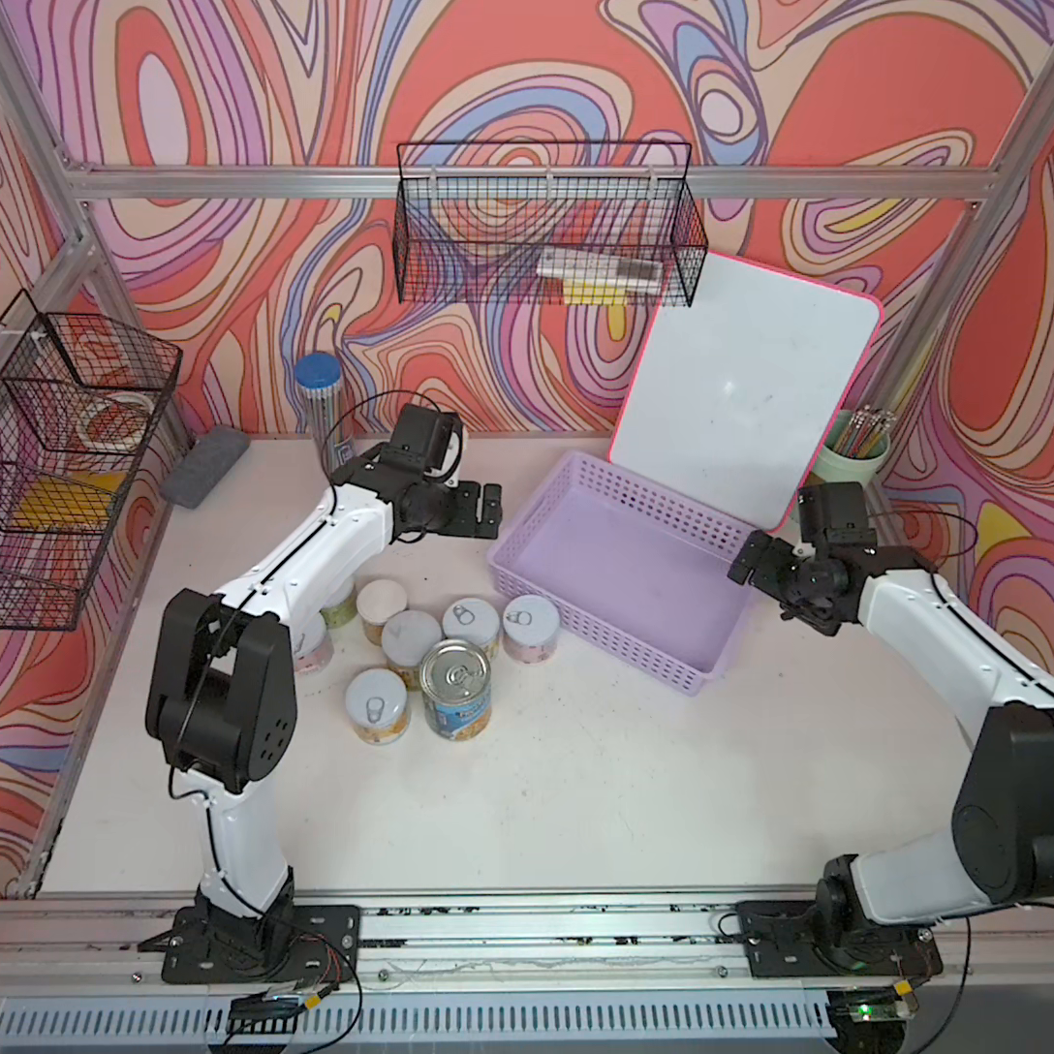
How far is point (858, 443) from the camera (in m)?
1.021
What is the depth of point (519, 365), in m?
1.157
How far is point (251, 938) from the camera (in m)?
0.638
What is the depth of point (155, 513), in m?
1.177
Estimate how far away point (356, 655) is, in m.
0.967
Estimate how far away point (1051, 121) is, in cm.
83.6
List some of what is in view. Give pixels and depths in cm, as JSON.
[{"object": "grey eraser block", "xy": [201, 472], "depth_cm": 115.0}, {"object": "aluminium base rail", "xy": [426, 978], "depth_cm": 73.4}, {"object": "yellow item in left basket", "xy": [66, 500], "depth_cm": 72.6}]
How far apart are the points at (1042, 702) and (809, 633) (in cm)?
37.6
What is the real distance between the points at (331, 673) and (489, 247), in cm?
63.7
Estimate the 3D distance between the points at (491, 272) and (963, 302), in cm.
67.0
